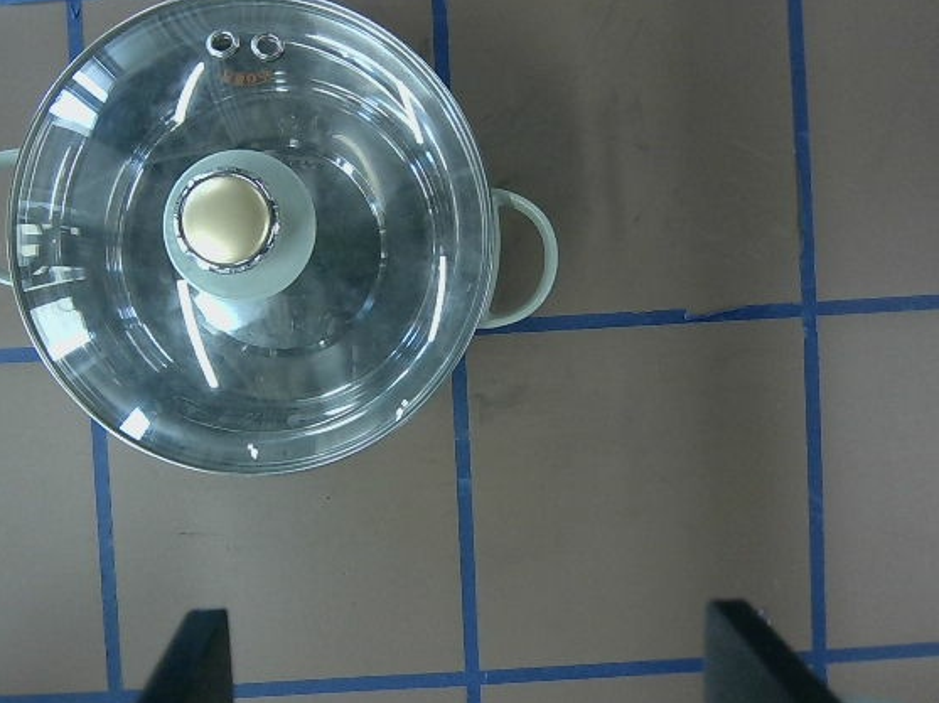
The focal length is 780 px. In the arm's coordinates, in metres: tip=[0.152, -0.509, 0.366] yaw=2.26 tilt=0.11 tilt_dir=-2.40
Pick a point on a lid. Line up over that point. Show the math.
Lid: pixel (255, 223)
Going straight down, the gripper lands at: (427, 428)
Gap right in the picture ~ -0.074 m
Gap up in the picture ~ 0.109 m
Picture right, in the arm's axes = (cos(yaw), sin(yaw)) = (cos(2.26), sin(2.26)) = (-0.636, 0.772)
Picture up, in the arm's axes = (-sin(yaw), cos(yaw)) = (-0.772, -0.636)
Move = gap right * picture right + gap up * picture up = -0.074 * (-0.636, 0.772) + 0.109 * (-0.772, -0.636) = (-0.037, -0.126) m
Target = tip + move = (0.152, -0.509) + (-0.037, -0.126) = (0.115, -0.635) m
Distance to move = sqrt((-0.037)**2 + (-0.126)**2) = 0.131 m
Lined up before moving (within 0.02 m)? 0.131 >= 0.02, so no
